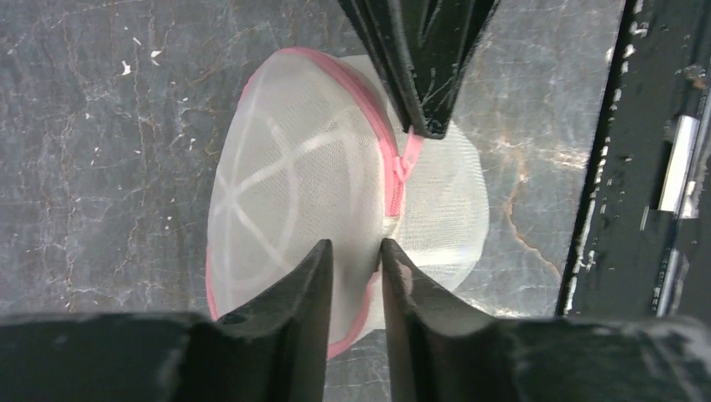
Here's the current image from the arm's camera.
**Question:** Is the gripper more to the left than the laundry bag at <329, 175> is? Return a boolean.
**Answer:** False

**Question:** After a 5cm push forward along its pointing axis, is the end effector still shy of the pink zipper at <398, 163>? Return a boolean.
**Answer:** False

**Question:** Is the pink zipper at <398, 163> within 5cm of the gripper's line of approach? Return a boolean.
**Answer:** True

